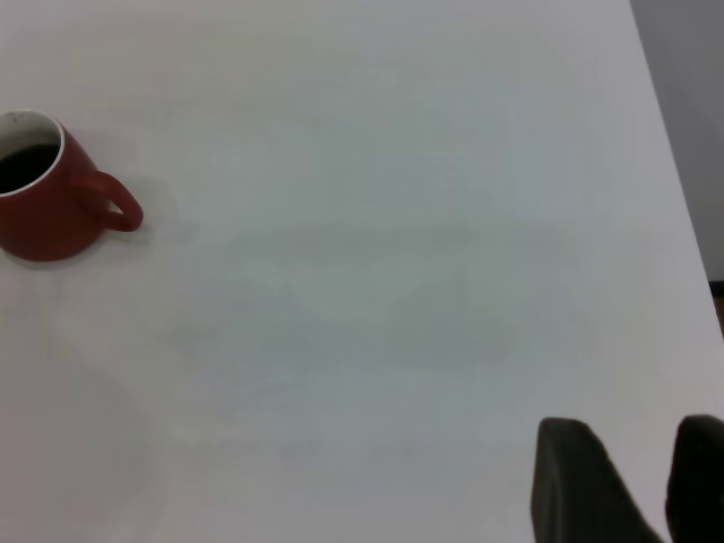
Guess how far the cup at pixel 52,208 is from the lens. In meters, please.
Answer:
0.487 meters
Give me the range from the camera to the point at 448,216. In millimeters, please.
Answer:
557 millimeters
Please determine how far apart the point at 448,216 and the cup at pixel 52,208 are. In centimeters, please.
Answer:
29.6 centimeters
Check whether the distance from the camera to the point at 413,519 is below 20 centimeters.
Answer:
nope
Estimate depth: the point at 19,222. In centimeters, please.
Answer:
48.2 centimeters
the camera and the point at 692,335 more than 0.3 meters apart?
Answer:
yep
